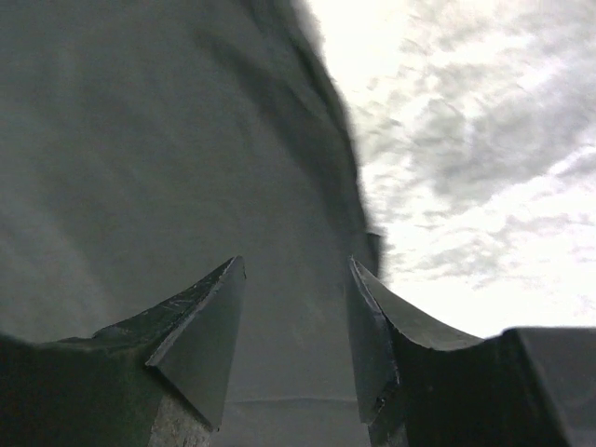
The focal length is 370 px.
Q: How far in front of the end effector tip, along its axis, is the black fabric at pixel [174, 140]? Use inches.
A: About 3.4 in
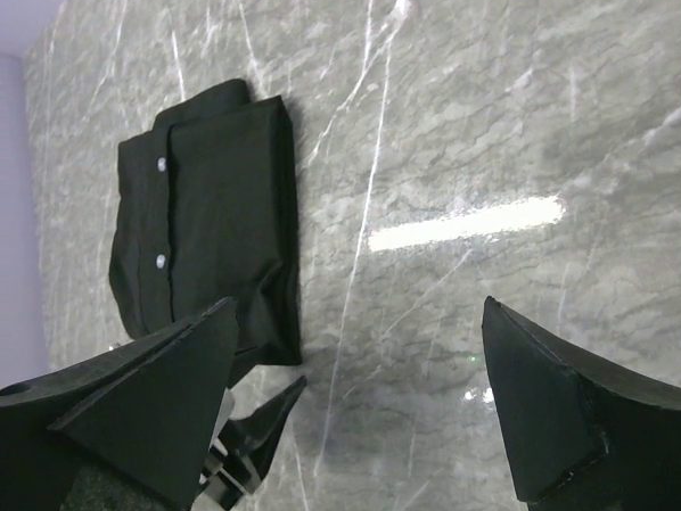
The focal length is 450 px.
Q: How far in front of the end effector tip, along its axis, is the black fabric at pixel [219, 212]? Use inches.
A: About 7.2 in
